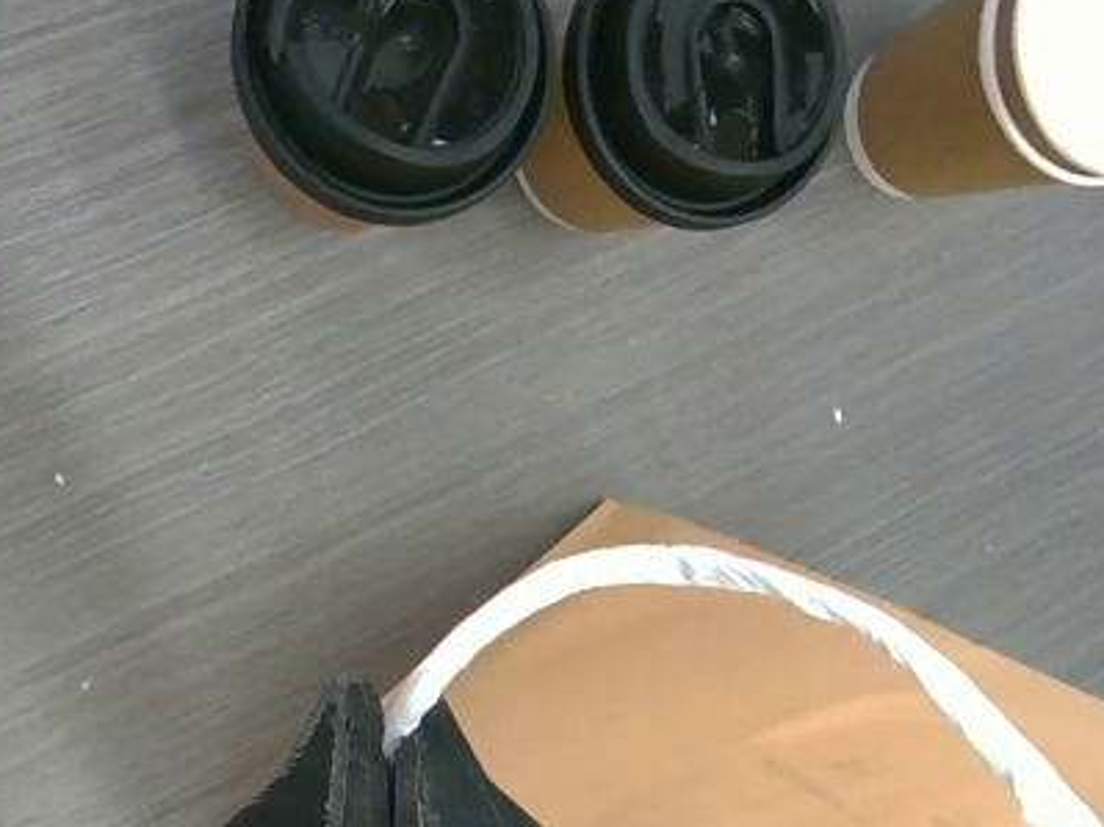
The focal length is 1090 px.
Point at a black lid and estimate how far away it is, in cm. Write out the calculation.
Pixel: (391, 20)
Opposite edges: (233, 60), (552, 60)
Size in pixels = 552 - 233 = 319 px
Physical size: about 8.7 cm
Distance from the camera = focal length * physical size / size in pixels = 1090 * 8.7 / 319 = 29.7 cm
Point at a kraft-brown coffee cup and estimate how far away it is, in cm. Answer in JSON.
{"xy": [1086, 62], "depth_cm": 33.2}
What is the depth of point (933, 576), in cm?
46.5
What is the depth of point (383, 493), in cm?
40.3
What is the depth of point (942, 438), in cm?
45.8
